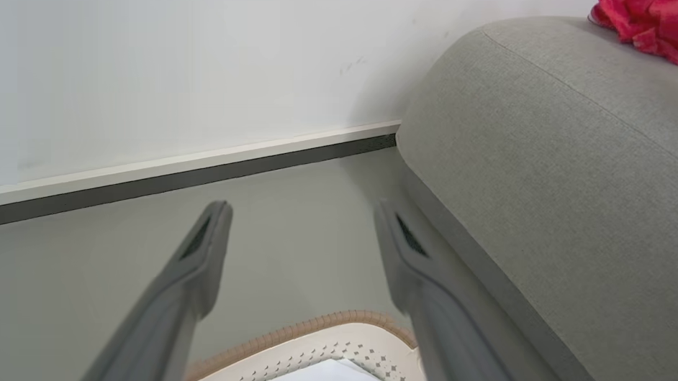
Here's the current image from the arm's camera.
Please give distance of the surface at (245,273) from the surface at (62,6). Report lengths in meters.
roughly 0.397 m
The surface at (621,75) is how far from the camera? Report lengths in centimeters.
Around 41.0 cm.
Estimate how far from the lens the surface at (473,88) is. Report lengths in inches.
It's roughly 18.8 in from the lens.
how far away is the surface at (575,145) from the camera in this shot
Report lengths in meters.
I'd say 0.397 m.
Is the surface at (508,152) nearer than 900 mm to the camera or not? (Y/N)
Y.
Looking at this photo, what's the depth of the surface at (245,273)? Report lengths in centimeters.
Roughly 50.5 cm.
